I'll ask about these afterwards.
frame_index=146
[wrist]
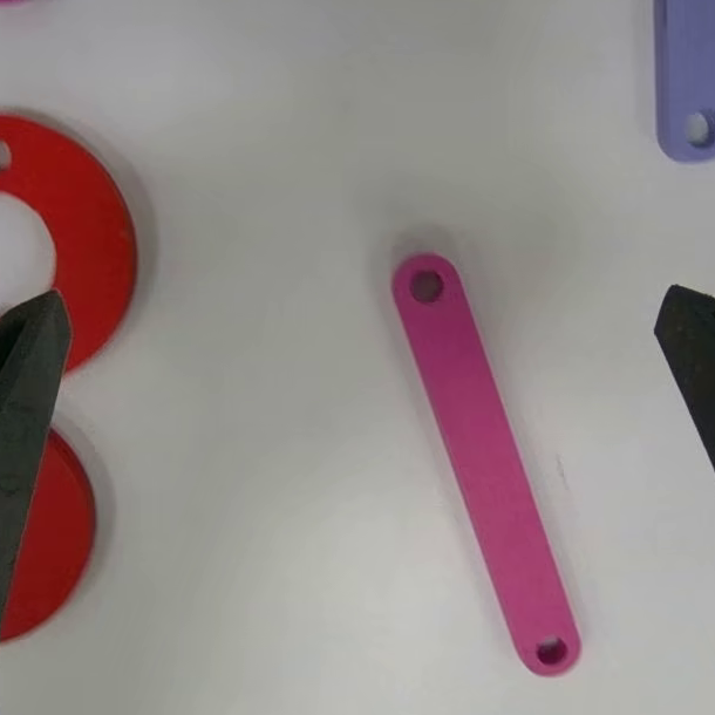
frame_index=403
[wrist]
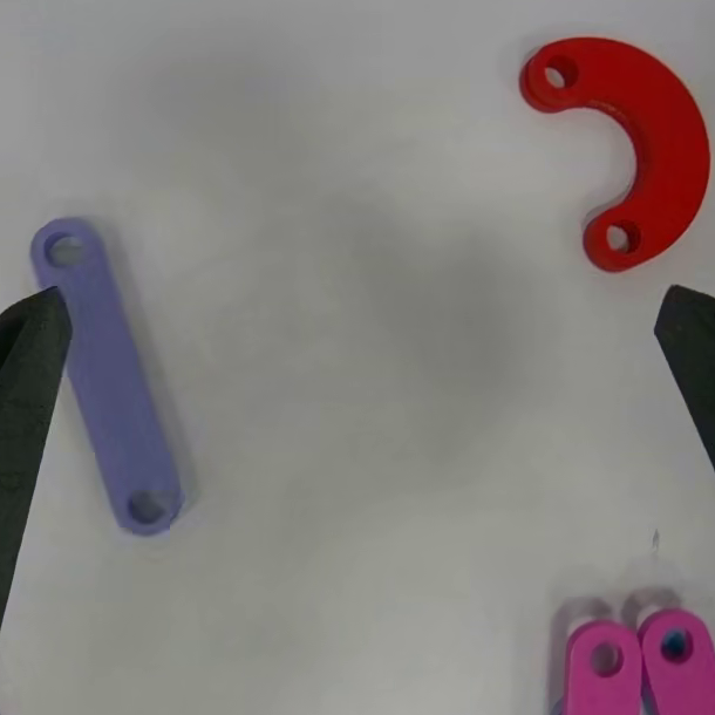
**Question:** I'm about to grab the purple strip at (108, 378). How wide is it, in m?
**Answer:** 0.019

